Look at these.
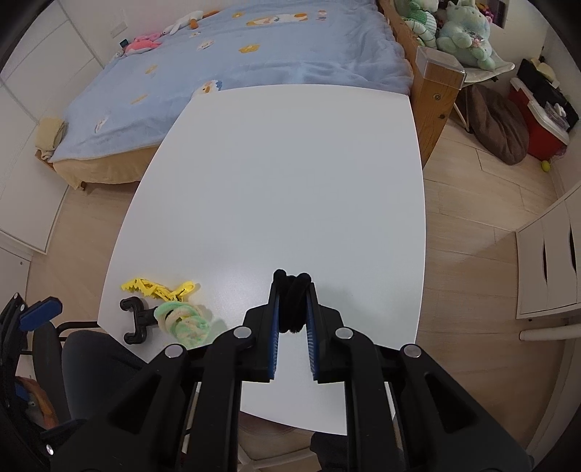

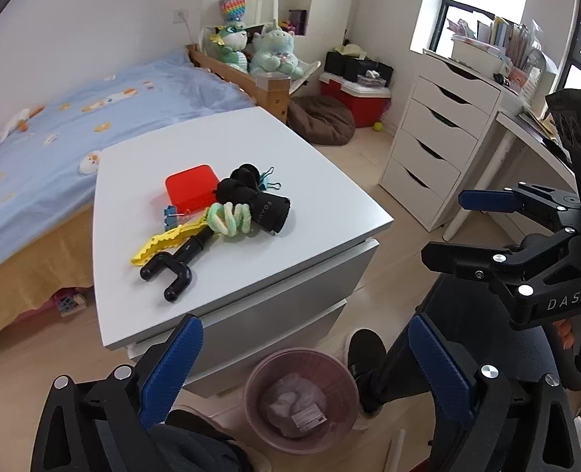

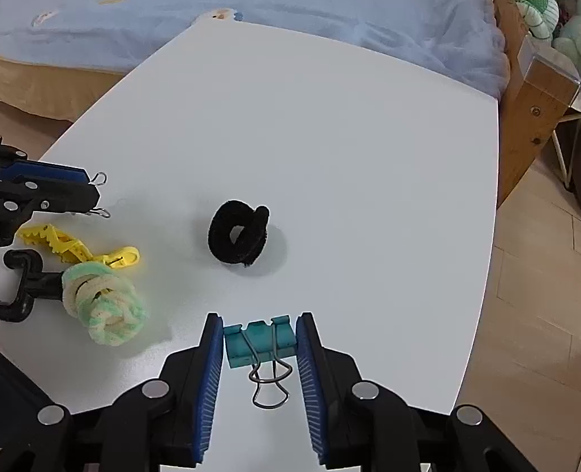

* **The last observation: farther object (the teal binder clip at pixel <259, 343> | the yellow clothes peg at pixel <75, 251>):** The yellow clothes peg.
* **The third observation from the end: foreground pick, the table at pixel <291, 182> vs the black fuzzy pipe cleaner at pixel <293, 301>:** The black fuzzy pipe cleaner.
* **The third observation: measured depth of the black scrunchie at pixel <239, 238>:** 18 centimeters.
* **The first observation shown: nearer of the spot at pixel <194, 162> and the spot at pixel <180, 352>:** The spot at pixel <180, 352>.
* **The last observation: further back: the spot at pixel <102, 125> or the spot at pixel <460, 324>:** The spot at pixel <102, 125>.
